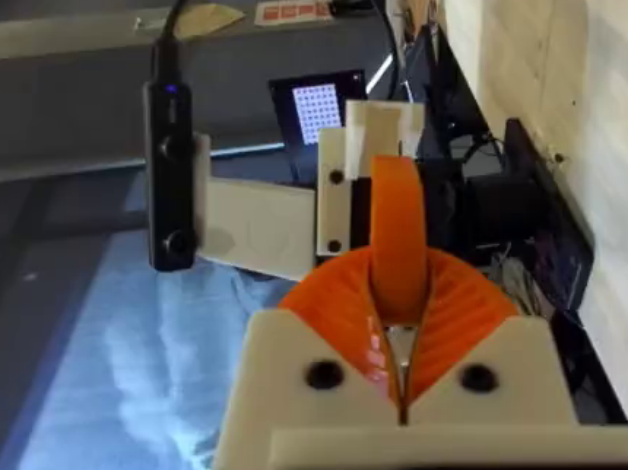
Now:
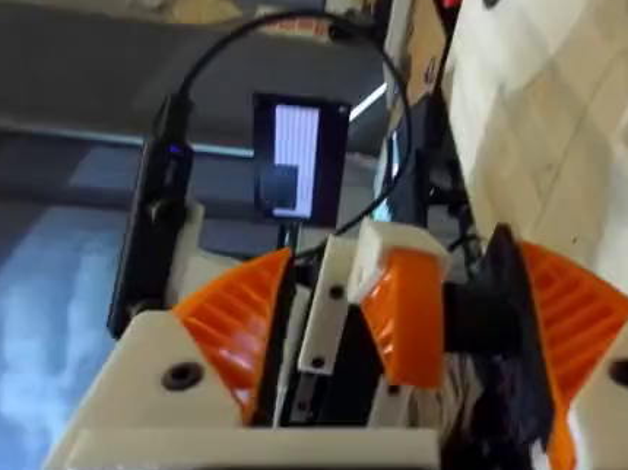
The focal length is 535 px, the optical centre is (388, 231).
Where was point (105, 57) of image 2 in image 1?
[129, 85]
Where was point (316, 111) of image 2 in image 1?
[332, 87]
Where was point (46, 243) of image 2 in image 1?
[117, 269]
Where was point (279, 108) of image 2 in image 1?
[296, 92]
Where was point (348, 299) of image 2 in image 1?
[349, 178]
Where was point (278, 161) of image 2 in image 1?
[307, 140]
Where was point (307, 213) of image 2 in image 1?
hidden
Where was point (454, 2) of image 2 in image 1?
out of view
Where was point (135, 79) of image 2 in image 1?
hidden
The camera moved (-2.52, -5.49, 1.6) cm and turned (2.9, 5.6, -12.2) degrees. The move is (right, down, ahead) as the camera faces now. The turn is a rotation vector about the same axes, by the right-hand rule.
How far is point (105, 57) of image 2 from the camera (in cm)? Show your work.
In image 1: (129, 85)
Lens distortion: small
With the camera's turn undone = (129, 85) rotated by (-2.9, -5.6, 12.2) degrees = (102, 48)
Shift in y = 48 - 57 = -9 px, too small to triangulate
Estimated depth ≈ 306.0 cm
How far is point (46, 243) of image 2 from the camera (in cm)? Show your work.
In image 1: (117, 269)
Lens distortion: small
With the camera's turn undone = (117, 269) rotated by (-2.9, -5.6, 12.2) degrees = (42, 232)
Shift in y = 232 - 243 = -11 px
Pixels from centre = 232 - 231 = 1 px
Depth = (focal length × move down - pixels from centre × move ahead) / shift = (535 × (-5.49) - 1 × 1.6) / (-11) = (-2937.15 - 1.6) / (-11) = -2938.75 / (-11) = 267.2 cm
